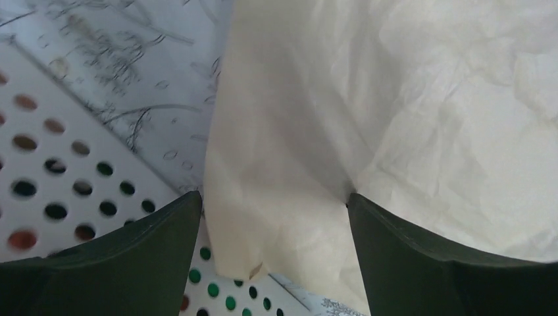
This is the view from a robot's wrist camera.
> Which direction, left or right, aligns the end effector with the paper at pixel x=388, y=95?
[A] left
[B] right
B
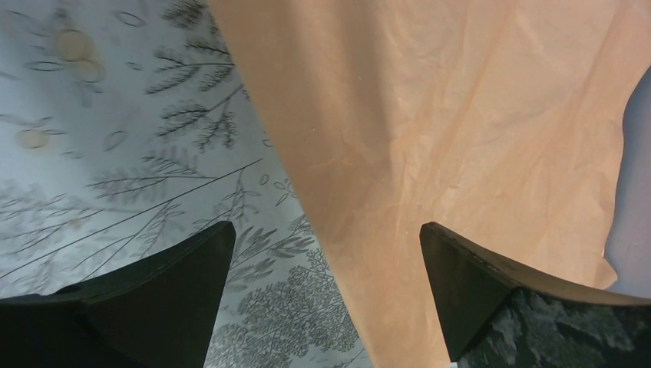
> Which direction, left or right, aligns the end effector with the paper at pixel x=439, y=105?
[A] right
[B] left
A
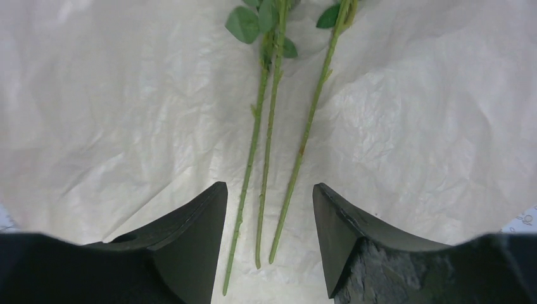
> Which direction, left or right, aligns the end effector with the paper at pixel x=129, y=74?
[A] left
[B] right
A
